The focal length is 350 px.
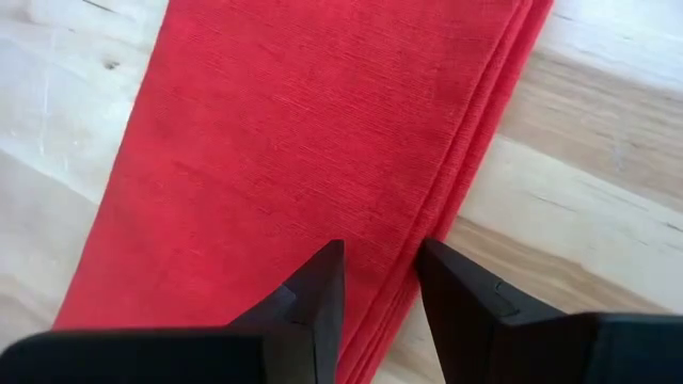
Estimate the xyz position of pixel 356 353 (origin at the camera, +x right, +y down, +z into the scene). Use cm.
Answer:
(0.3, 5.2, 11.2)

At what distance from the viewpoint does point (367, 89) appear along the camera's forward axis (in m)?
0.107

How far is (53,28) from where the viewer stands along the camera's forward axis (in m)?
0.132

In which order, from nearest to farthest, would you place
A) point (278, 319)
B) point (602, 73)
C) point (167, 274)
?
point (278, 319) < point (602, 73) < point (167, 274)

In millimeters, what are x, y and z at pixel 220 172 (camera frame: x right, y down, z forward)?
(-44, -7, 119)

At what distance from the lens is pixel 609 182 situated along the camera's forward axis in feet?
0.318

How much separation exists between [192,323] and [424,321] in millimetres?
82

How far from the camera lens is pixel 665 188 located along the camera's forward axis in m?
0.094

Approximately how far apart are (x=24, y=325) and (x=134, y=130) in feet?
0.331

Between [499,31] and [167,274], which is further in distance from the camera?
[167,274]

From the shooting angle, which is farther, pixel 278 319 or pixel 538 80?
pixel 538 80

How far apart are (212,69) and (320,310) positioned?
9.2 cm

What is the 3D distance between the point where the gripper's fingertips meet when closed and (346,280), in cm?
1.5

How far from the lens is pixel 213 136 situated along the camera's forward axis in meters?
0.118

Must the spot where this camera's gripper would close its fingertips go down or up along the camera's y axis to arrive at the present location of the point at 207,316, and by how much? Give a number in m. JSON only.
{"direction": "down", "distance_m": 0.026}

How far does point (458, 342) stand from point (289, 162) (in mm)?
72

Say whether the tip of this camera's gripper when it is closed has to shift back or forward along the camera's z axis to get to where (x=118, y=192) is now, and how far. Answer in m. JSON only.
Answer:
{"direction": "forward", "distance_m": 0.019}

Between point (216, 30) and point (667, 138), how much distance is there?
139mm

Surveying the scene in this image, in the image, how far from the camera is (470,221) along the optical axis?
105 millimetres

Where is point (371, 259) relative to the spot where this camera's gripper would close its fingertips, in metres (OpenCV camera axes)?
(-0.003, 0.003, 0.001)

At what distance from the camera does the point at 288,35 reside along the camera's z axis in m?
0.110

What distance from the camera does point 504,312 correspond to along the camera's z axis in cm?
6.0

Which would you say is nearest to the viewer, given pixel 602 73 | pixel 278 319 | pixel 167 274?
pixel 278 319

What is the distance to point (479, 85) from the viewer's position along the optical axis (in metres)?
0.100

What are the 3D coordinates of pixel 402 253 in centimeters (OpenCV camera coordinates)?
(1.7, 1.9, 10.8)
